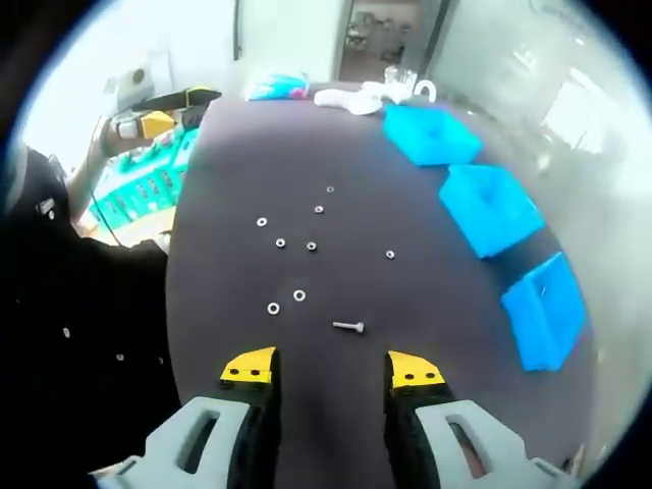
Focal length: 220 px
### Relative to the camera, is point (367, 320) farther off than point (199, 152)?
no

### From this vantage point, how far off is the dark table @ (408, 306)?
Approximately 18.9 cm.

### Depth of the lone screw @ (348, 326) from the viewer?
That's 17.1 cm.

### What is the true 3D distance from point (214, 264) to the lone screw @ (348, 326)?
That's roughly 13.8 cm.

### How far from the camera would you say point (214, 264) is?
Looks like 18.4 cm.

